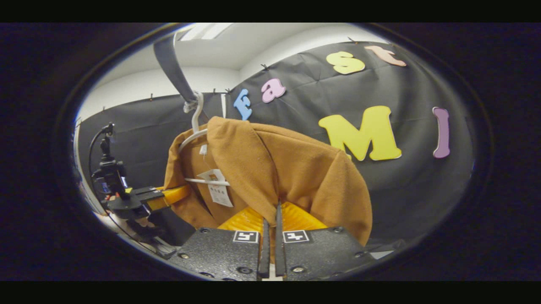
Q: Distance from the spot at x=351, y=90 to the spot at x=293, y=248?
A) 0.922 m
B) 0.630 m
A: B
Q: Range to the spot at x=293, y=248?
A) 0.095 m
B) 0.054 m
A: B
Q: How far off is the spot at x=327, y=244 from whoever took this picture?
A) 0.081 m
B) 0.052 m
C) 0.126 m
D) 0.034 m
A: B
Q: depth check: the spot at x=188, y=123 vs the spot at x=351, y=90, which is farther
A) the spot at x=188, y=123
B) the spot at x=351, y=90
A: A
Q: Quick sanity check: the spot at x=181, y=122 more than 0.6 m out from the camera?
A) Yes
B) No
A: A
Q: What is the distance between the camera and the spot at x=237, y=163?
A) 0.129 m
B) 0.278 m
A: A
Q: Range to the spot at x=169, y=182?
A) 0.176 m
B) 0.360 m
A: A
